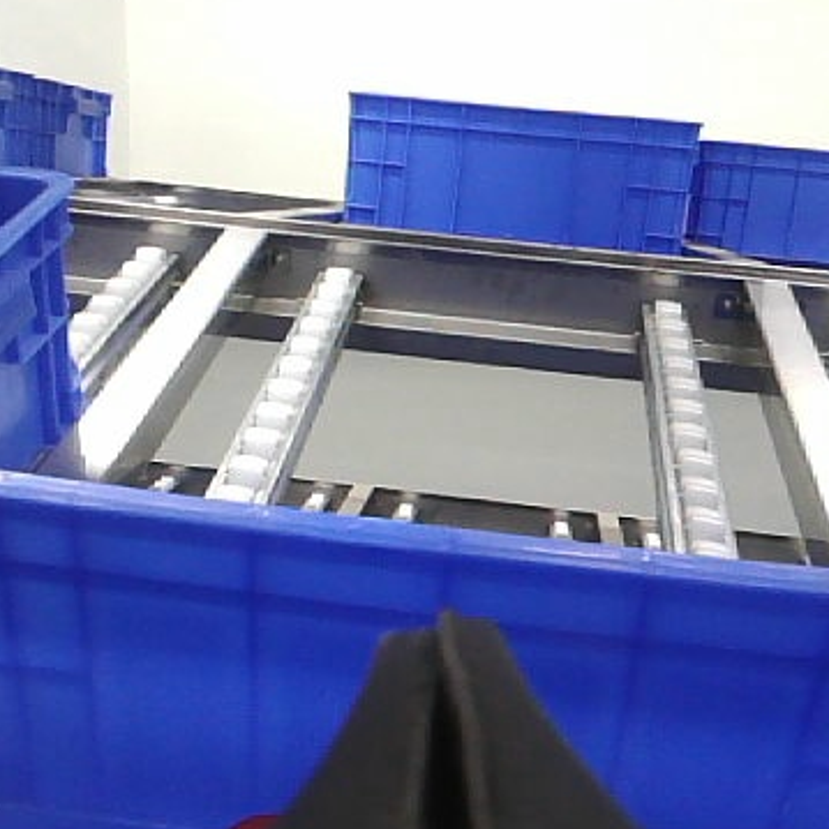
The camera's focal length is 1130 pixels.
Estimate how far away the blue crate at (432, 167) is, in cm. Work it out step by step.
Physical size ≈ 37.7 cm
Edges: (349, 159), (689, 189)
Apparent size = √((689 - 349)² + (189 - 159)²) = 341 px
Distance = focal length · physical size / apparent size = 1130 · 37.7 / 341 = 124.9 cm
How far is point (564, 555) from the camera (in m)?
0.38
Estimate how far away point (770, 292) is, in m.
0.94
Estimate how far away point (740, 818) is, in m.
0.42
